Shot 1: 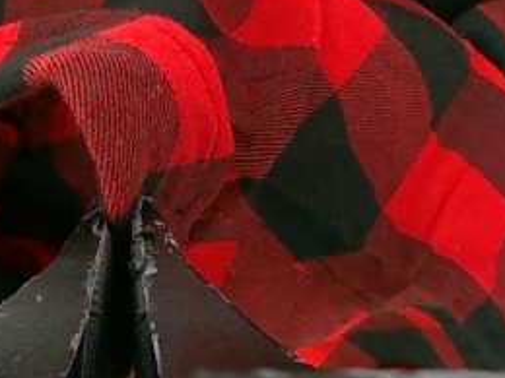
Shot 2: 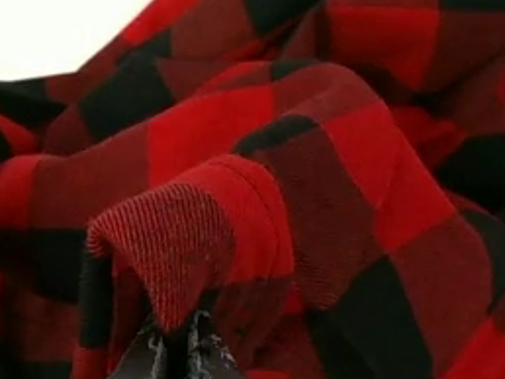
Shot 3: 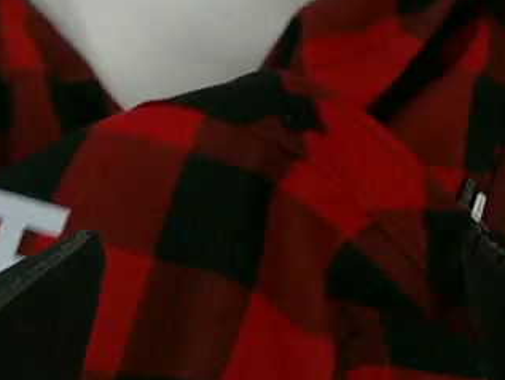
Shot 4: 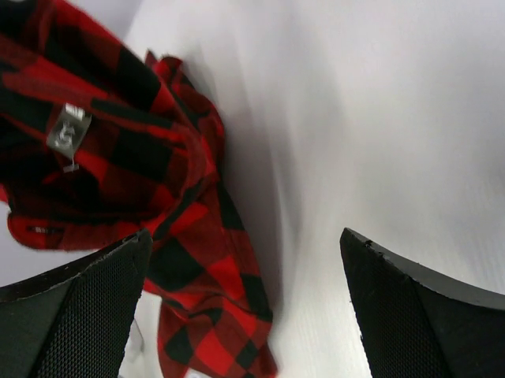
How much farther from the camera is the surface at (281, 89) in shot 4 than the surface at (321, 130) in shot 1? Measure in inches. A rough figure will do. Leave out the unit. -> 3
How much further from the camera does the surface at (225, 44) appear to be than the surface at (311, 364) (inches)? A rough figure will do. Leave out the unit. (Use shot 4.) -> 4
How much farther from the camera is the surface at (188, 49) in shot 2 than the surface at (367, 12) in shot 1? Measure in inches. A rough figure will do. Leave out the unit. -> 4
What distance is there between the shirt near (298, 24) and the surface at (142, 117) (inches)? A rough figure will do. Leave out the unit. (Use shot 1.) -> 3
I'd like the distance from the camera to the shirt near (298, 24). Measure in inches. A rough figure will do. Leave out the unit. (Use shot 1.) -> 8
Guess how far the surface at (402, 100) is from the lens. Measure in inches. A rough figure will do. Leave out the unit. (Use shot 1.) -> 9
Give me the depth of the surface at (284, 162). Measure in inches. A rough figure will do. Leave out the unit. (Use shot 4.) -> 11
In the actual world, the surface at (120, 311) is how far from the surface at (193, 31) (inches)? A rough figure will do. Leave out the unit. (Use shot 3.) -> 6
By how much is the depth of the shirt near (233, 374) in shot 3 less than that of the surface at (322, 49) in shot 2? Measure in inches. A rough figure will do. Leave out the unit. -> 3
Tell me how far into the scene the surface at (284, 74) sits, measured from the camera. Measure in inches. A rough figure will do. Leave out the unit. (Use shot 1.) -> 8
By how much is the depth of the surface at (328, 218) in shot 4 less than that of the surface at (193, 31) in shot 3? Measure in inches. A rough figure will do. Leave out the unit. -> 3
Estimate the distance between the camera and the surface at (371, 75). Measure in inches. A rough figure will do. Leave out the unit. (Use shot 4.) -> 8
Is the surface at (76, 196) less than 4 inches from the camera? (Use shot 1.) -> nope
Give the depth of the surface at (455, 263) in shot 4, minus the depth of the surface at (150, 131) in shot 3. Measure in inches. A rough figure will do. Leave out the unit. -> -2
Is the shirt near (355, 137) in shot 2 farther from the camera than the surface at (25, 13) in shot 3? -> nope
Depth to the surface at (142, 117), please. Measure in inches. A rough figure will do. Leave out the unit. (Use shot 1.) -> 5
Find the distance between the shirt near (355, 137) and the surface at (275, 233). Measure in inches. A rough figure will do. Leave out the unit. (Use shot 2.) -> 2
